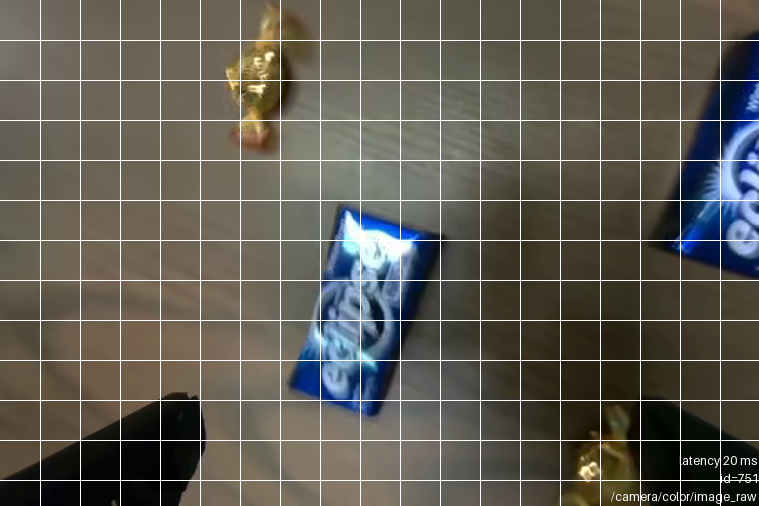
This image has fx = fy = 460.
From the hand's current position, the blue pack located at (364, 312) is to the left.
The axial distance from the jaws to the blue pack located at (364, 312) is 7.4 centimeters.
